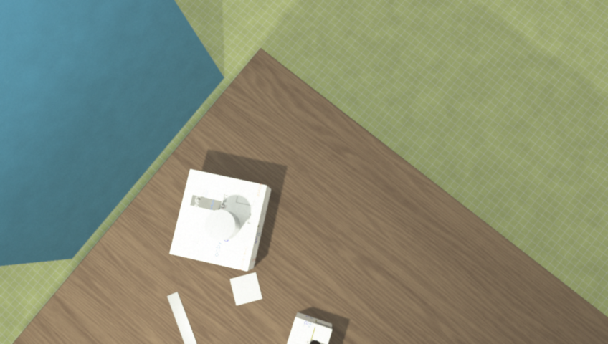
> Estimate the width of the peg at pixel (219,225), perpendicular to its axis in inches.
2
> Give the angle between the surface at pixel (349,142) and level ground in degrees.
0
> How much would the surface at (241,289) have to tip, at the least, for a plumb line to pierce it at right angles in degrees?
0
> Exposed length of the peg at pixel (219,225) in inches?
2
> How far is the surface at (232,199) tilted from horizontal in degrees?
0
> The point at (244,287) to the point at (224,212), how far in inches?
8
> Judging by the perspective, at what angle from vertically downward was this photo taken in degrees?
7
